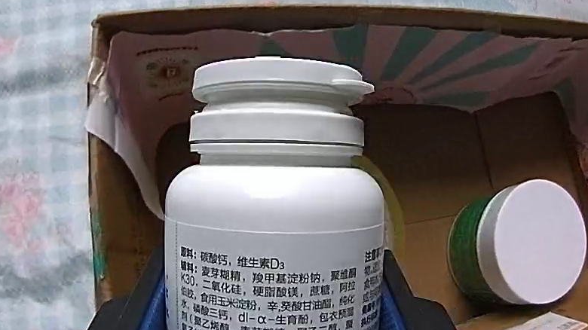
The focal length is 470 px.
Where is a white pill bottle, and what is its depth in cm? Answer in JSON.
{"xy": [275, 224], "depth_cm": 8.5}
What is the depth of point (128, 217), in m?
0.153
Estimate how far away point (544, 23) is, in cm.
18.9
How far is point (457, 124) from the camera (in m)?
0.270
